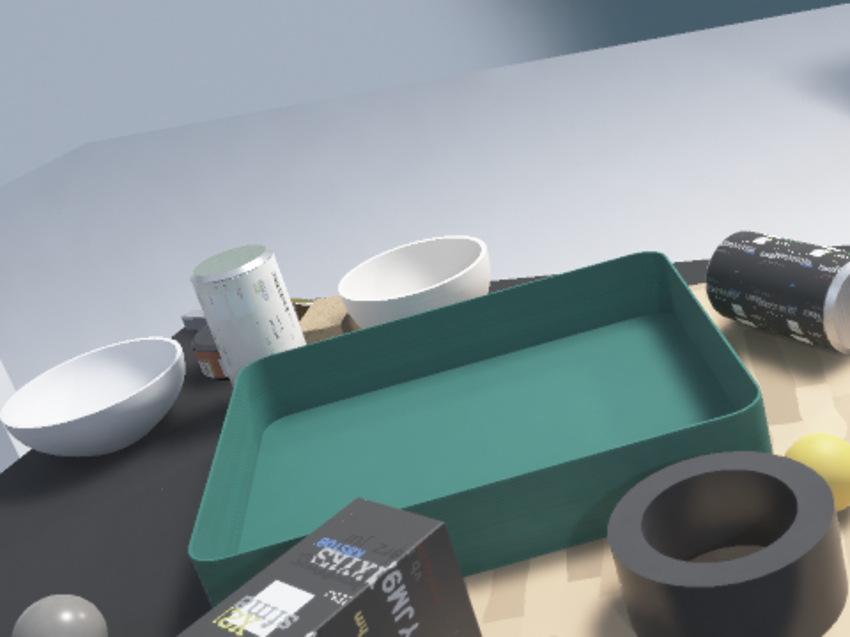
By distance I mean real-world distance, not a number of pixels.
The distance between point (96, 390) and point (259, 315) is 20.8 cm.
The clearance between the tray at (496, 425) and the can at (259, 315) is 1.4 cm.
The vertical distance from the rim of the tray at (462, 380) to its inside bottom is 5.2 cm.
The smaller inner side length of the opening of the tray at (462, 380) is 27.3 cm.
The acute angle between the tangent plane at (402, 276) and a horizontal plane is 73°.
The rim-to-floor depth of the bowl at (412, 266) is 5.9 cm.
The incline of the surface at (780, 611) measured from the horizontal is 90°.
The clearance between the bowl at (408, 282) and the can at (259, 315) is 3.9 cm.
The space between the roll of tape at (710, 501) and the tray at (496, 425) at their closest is 2.2 cm.
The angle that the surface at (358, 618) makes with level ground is 90°.
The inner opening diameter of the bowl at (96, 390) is 13.9 cm.
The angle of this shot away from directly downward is 69°.
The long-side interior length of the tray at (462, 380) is 32.9 cm.
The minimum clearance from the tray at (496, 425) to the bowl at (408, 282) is 1.2 cm.
